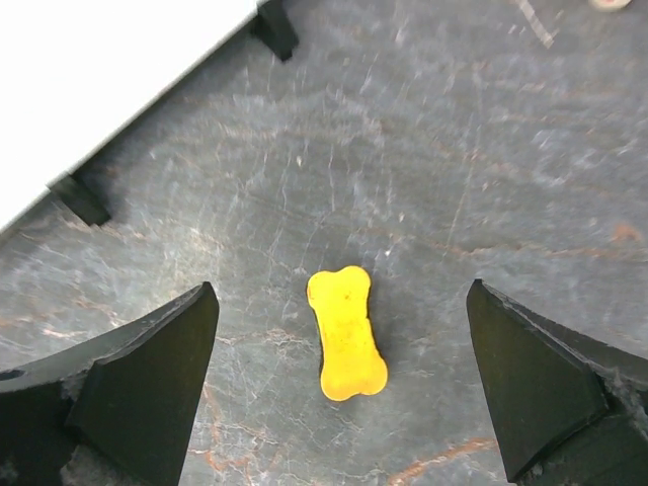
The left-right offset of the board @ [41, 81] with respect to the end effector is 15.5 cm left.
The board is at a depth of 22.2 cm.
The yellow bone-shaped eraser sits 10.0 cm from the gripper's fingertips.
